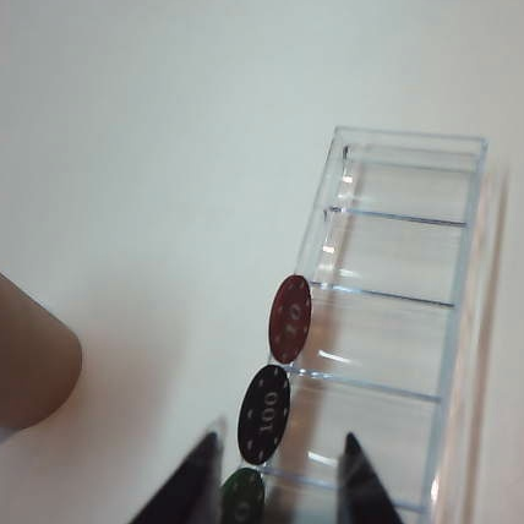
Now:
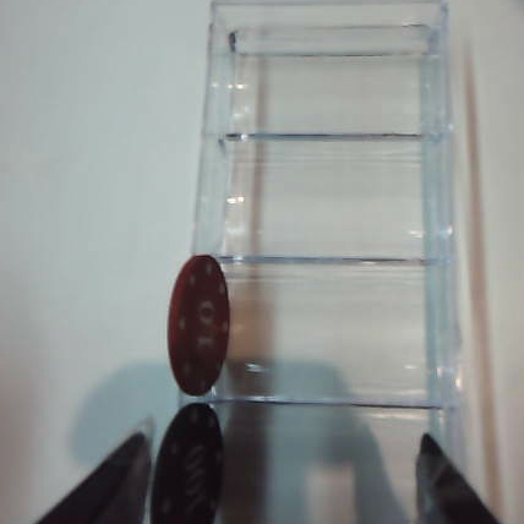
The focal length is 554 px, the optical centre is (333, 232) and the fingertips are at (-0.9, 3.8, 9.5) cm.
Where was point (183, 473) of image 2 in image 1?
[263, 402]
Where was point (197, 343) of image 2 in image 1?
[286, 327]
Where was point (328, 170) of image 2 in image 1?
[394, 239]
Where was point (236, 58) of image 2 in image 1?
[346, 162]
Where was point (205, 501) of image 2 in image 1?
[272, 432]
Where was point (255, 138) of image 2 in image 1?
[349, 213]
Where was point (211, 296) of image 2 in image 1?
[300, 303]
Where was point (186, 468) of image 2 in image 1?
[265, 401]
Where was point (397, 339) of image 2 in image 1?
[420, 355]
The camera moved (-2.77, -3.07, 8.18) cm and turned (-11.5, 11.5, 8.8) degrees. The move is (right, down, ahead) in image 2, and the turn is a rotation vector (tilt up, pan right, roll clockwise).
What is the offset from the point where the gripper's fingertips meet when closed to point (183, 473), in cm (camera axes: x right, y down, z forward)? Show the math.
Match in image 1: (263, 402)
Lens distortion: small
With the camera's turn undone = (263, 402) rotated by (11.5, -11.5, -8.8) degrees = (170, 308)
Disparity in y = 308 - 473 = -165 px
Pixels from centre = 308 - 232 = 76 px
Depth = (focal length * move down - pixels from centre * move ahead) / disparity = (554 * (-3.07) - 76 * 8.18) / (-165) = (-1700.78 - 621.68) / (-165) = -2322.46 / (-165) = 14.1 cm
Right of the camera = (x - centre x) * depth / focal length = (183 - 333) * 14.1 / 554 = -3.8 cm
Down from the camera = (y - centre y) * depth / focal length = (473 - 232) * 14.1 / 554 = 6.1 cm
From the fingertips = (right, down, depth) - fingertips = (-3.8, 6.1, 14.1) - (-0.9, 3.8, 9.5) = (-2.9, 2.3, 4.6) cm
Would closing now pinch that exact spot? no
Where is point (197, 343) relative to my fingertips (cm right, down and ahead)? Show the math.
Match in image 1: (286, 327)
Lens distortion: small
With the camera's turn undone = (286, 327) rotated by (11.5, -11.5, -8.8) degrees = (179, 231)
Disparity in y = 231 - 343 = -112 px
Pixels from centre = 231 - 232 = -1 px
Depth = (focal length * move down - pixels from centre * move ahead) / disparity = (554 * (-3.07) - (-1) * 8.18) / (-112) = (-1700.78 - (-8.18)) / (-112) = -1692.6 / (-112) = 15.1 cm
Right of the camera = (x - centre x) * depth / focal length = (197 - 333) * 15.1 / 554 = -3.7 cm
Down from the camera = (y - centre y) * depth / focal length = (343 - 232) * 15.1 / 554 = 3.0 cm
From the fingertips = (right, down, depth) - fingertips = (-3.7, 3.0, 15.1) - (-0.9, 3.8, 9.5) = (-2.8, -0.8, 5.6) cm
Would closing now pinch that exact spot? no
